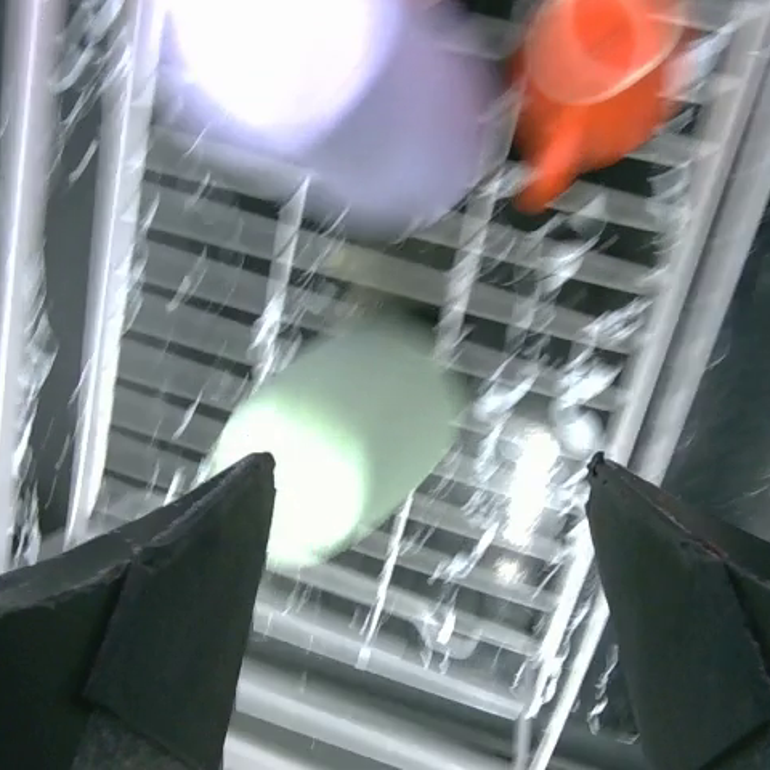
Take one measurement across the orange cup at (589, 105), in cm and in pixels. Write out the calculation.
True size ≈ 5.4 cm
Edges: (522, 105), (669, 105)
Apparent size = 669 − 522 = 147 px
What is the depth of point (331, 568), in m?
0.373
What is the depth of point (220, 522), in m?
0.113
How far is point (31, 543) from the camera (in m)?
0.410
